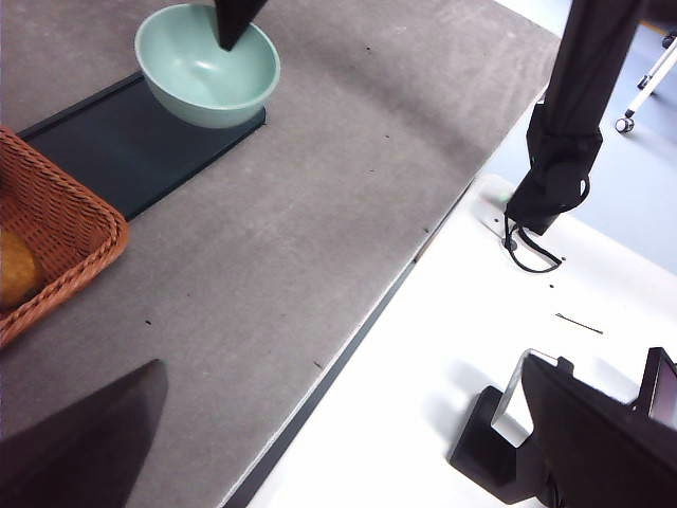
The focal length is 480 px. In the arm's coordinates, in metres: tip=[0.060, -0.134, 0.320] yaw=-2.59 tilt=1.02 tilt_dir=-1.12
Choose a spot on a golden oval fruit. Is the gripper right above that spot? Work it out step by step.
Golden oval fruit: pixel (16, 270)
Going straight down, the gripper lands: below the image
Error right in the image ≈ -0.228 m
Error up in the image ≈ 0.172 m
Image right, in the arm's axes = (cos(yaw), sin(yaw)) = (cos(-2.59), sin(-2.59)) = (-0.852, -0.524)
Image up, in the arm's axes = (-sin(yaw), cos(yaw)) = (0.524, -0.852)
Move = error right × image right + error up × image up = -0.228 × (-0.852, -0.524) + 0.172 × (0.524, -0.852) = (0.284, -0.027) m
Goal = tip + move = (0.060, -0.134) + (0.284, -0.027) = (0.344, -0.161) m
Distance to move = √(0.284² + (-0.027)²) = 0.285 m
Lined up (within 0.02 m)? 0.285 ≥ 0.02, so no
